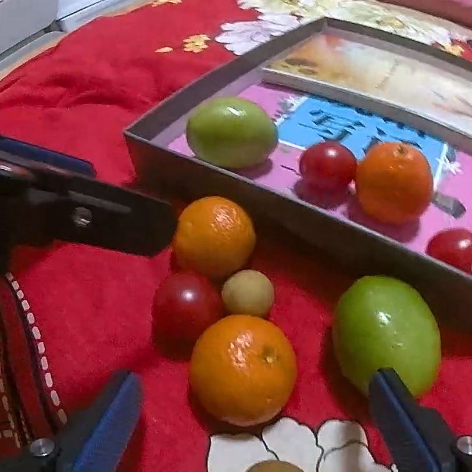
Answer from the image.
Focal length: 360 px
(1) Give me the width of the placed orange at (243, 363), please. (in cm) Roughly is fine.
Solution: 4
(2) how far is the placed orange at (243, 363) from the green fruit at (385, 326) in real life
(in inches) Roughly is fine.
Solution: 2
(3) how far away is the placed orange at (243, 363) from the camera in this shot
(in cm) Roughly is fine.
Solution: 12
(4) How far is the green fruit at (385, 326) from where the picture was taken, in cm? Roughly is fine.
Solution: 12
